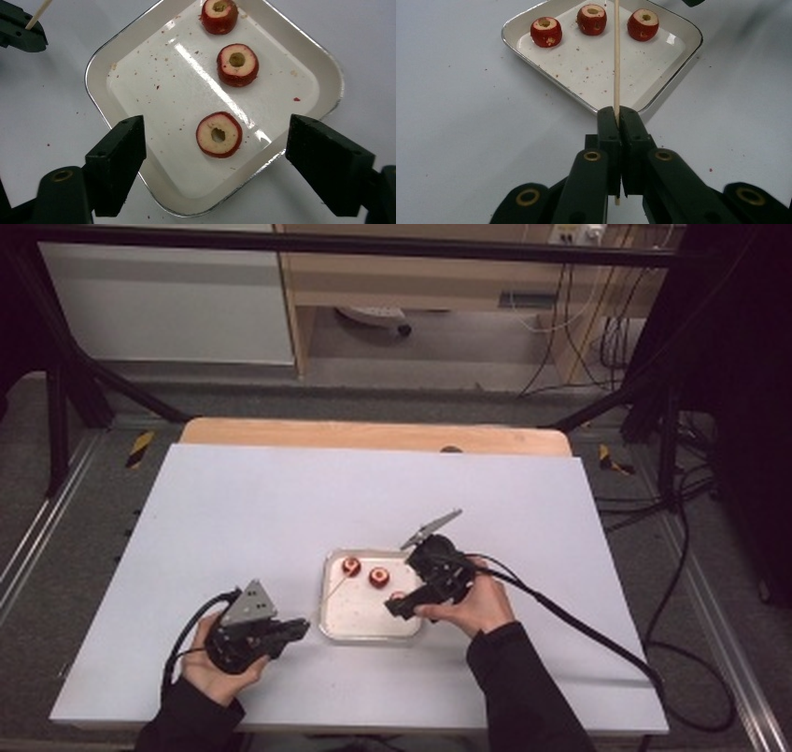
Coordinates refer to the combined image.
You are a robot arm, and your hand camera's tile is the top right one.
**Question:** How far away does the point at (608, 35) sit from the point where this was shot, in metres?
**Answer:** 0.21 metres.

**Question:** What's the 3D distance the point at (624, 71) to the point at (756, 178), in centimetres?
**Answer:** 13 centimetres.

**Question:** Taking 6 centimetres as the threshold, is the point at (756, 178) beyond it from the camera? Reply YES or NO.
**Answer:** YES.

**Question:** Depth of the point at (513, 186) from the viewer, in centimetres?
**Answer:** 13 centimetres.

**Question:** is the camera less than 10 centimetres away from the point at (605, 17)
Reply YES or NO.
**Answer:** NO.

